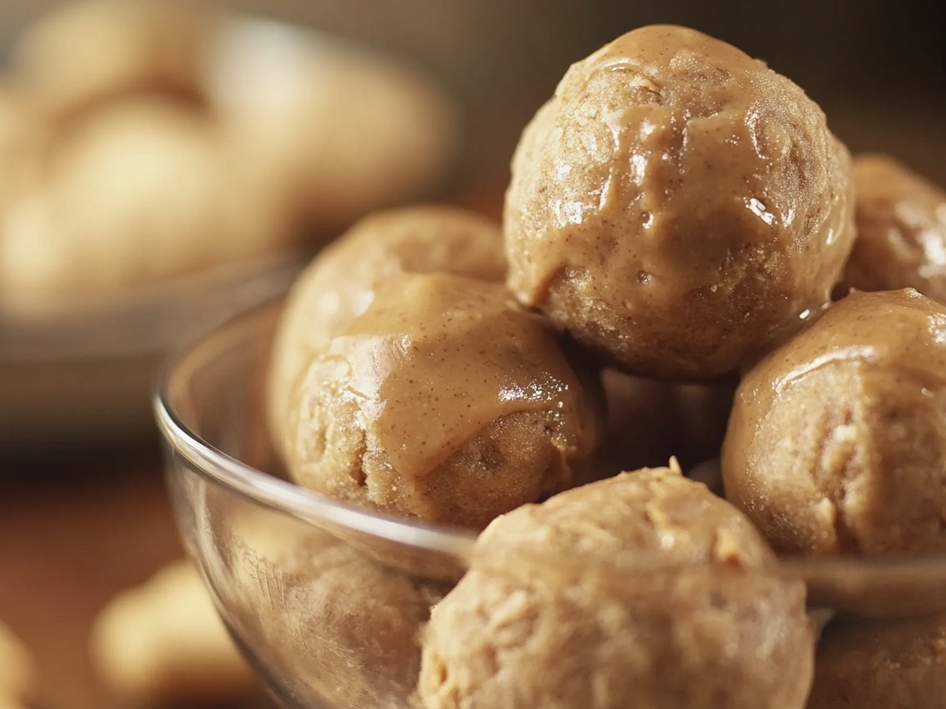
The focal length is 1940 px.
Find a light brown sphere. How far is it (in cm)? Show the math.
Position in the image: (677, 205)
Endpoints: (505, 230), (849, 177)
Span in the image = √((849 - 505)² + (230 - 177)²) = 348 px
Real span ≈ 3.5 cm
Distance = focal length × real span / span in the image = 1940 × 3.5 / 348 = 19.5 cm
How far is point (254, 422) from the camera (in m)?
0.24
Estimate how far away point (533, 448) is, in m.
0.20
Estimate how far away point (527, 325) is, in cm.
20.3
